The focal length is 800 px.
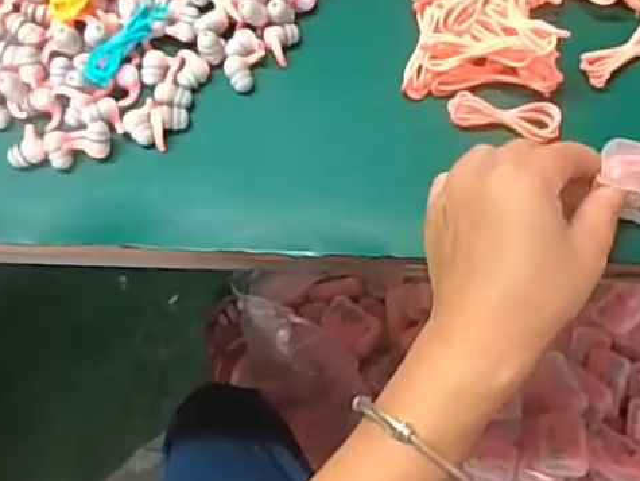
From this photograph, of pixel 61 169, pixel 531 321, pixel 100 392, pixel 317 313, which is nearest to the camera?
pixel 531 321

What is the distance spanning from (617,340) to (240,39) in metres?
0.441

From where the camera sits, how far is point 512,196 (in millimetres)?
332

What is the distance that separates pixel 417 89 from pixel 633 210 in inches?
5.00

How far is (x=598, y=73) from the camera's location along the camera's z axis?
424mm

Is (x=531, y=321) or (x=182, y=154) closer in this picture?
(x=531, y=321)

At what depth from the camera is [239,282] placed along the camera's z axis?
2.379 feet

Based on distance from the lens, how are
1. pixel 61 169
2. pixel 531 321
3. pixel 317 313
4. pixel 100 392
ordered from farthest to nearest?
pixel 100 392 > pixel 317 313 > pixel 61 169 > pixel 531 321

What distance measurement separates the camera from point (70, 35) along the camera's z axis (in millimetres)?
433

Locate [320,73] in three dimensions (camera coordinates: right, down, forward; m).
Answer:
(0.000, -0.095, 0.449)

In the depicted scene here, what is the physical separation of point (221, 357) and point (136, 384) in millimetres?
136

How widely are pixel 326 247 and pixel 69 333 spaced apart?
0.834 m

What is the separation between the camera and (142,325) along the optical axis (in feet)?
3.804

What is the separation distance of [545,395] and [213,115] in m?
0.407

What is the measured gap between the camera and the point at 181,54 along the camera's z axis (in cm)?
43.8

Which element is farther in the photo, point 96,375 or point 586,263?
point 96,375

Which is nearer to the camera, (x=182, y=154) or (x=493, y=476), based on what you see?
(x=182, y=154)

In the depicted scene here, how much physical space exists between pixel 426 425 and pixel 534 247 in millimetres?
85

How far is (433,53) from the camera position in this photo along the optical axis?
0.419 meters

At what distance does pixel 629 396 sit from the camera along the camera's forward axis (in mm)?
674

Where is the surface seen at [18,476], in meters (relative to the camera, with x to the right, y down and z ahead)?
(-0.407, 0.318, 1.096)

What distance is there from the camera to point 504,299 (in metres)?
0.325

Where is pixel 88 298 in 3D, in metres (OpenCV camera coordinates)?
(-0.331, 0.082, 1.151)
